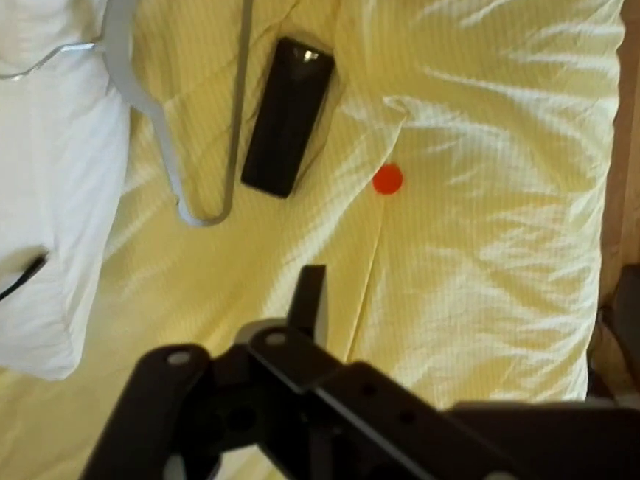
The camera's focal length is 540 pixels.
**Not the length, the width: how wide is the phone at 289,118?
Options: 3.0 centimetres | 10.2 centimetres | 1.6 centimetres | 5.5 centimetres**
5.5 centimetres

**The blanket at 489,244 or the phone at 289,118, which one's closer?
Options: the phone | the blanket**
the phone

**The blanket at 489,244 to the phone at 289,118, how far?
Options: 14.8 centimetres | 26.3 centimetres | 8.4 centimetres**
26.3 centimetres

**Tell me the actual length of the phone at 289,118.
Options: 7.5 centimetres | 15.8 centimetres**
15.8 centimetres

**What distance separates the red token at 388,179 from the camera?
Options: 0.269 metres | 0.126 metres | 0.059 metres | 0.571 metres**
0.571 metres

